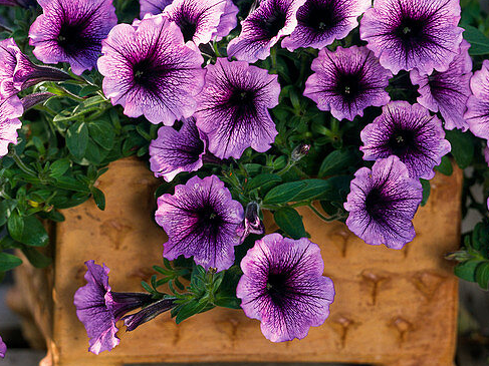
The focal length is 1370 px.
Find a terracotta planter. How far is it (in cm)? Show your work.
Pixel: (356, 328)
Opposite edges: (18, 298), (456, 305)
Apparent size = sqrt((456 - 18)^2 + (305 - 298)^2) = 438 px
Physical size ≈ 27.0 cm
Depth = focal length * physical size / apparent size = 1370 * 27.0 / 438 = 84.5 cm
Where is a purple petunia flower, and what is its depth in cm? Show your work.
Pixel: (284, 286)
Opposite edges: (271, 234), (297, 338)
Apparent size = sqrt((297 - 271)^2 + (338 - 234)^2) = 107 px
Physical size ≈ 6.1 cm
Depth = focal length * physical size / apparent size = 1370 * 6.1 / 107 = 78.1 cm
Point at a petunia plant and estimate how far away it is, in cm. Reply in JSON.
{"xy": [227, 102], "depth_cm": 77.9}
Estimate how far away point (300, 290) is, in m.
0.777
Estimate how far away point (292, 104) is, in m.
0.815
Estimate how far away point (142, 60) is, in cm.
76.0
